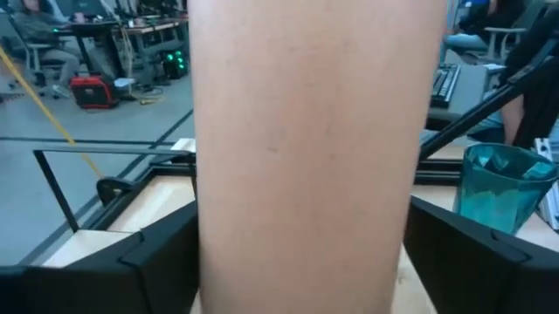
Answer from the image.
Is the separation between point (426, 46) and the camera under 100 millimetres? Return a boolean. true
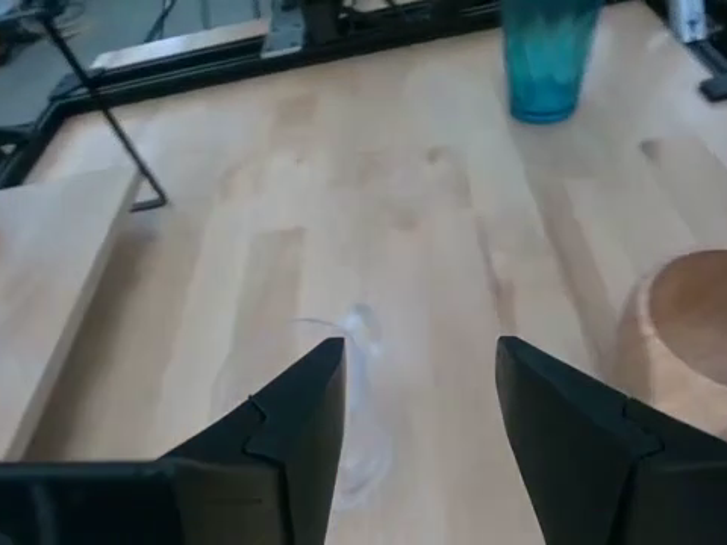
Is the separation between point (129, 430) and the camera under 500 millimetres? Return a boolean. true
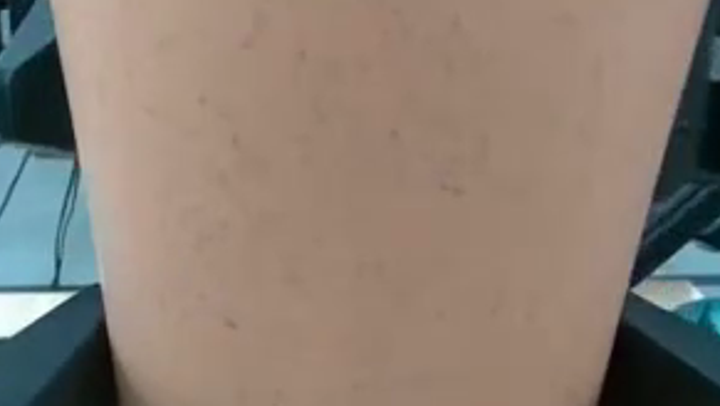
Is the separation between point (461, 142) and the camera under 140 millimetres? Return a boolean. true
